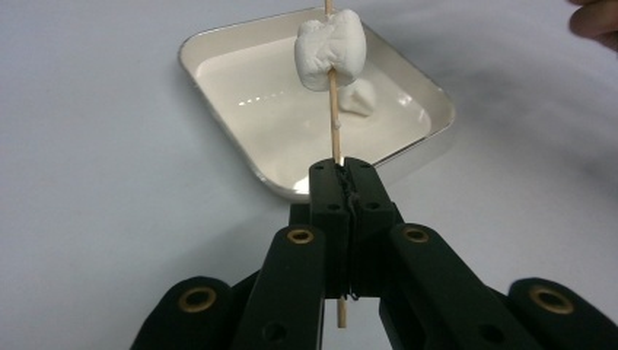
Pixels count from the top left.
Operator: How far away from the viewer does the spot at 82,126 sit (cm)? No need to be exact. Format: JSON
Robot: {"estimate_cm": 18}
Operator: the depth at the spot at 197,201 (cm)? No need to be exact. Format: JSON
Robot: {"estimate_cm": 17}
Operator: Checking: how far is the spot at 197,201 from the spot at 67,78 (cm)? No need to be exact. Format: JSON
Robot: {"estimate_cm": 13}
